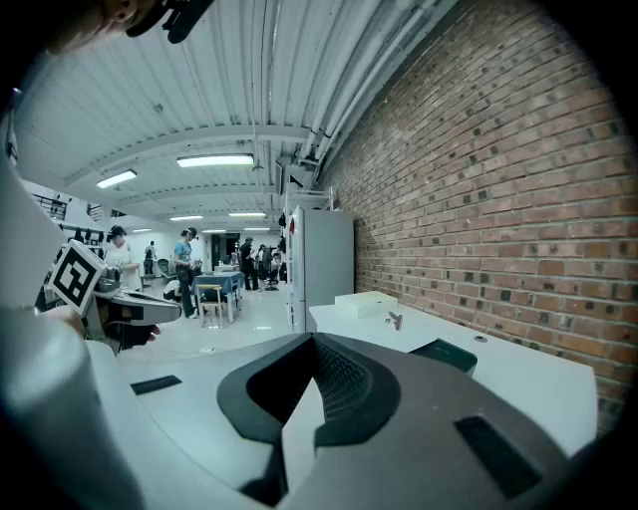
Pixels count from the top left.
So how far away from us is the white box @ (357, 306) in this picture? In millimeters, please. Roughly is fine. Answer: The depth is 769 mm.
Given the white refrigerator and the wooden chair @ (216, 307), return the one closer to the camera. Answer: The white refrigerator.
